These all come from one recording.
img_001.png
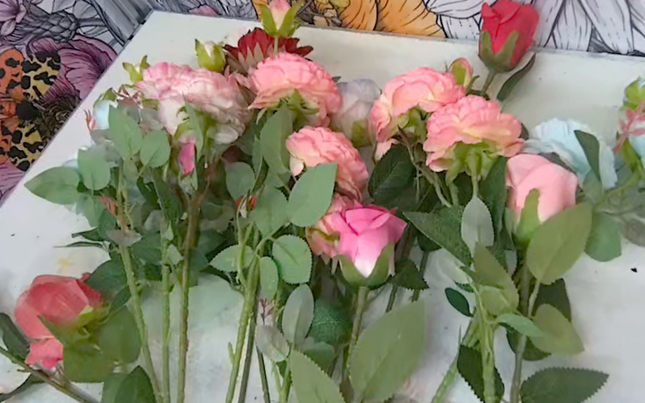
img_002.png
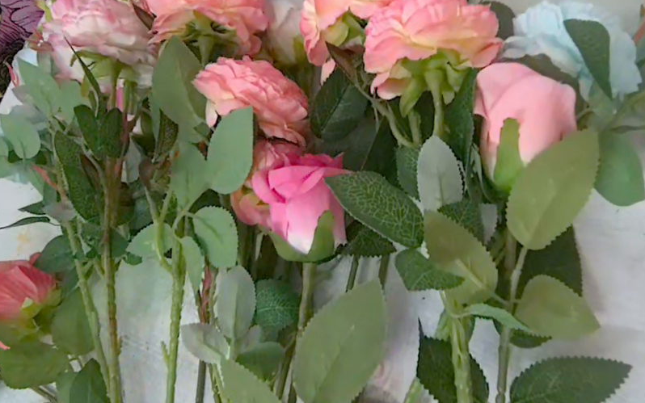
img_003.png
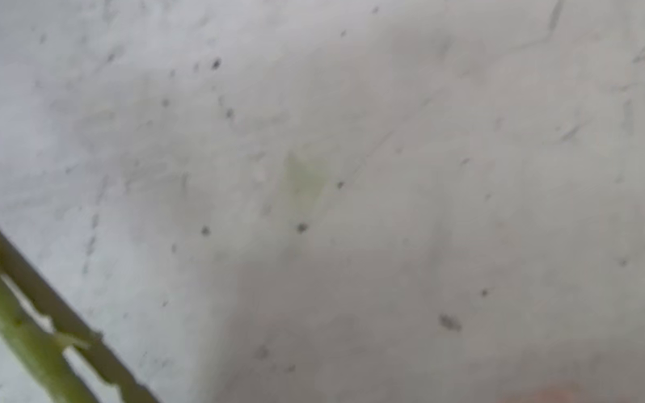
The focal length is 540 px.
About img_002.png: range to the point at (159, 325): 43.1 centimeters
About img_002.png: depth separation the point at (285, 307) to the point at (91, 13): 5.5 centimeters
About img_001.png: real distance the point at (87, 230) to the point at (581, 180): 49.6 centimeters
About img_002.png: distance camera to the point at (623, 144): 23.7 centimeters
